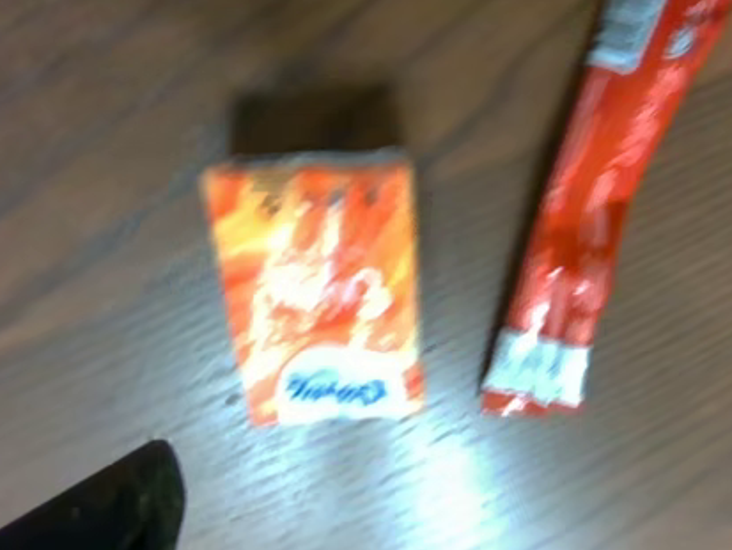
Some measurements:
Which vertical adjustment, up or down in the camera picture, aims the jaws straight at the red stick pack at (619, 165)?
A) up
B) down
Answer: A
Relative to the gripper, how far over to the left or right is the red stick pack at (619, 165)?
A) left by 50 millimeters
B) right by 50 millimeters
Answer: B
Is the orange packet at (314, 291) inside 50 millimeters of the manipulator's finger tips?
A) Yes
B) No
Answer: B
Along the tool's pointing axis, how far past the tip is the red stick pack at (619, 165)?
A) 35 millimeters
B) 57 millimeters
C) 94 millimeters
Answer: C
